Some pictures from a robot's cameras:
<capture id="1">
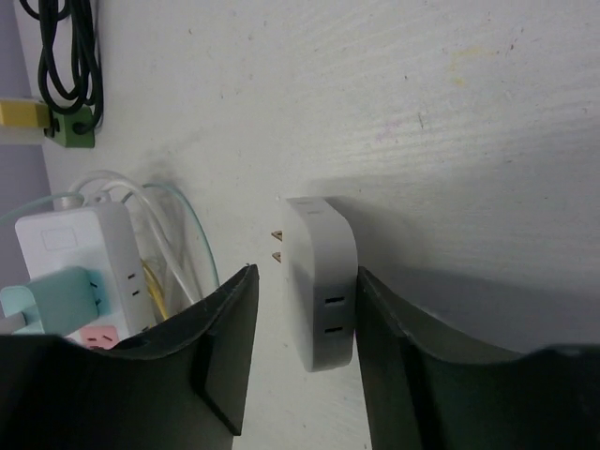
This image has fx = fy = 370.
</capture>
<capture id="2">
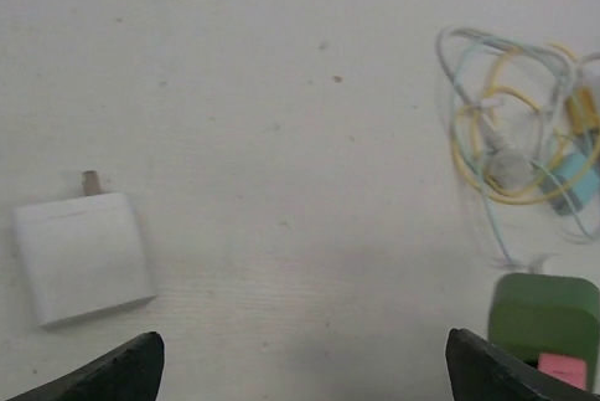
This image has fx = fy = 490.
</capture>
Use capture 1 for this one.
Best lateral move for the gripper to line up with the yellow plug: left.
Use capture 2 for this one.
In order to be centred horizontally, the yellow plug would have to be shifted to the left.
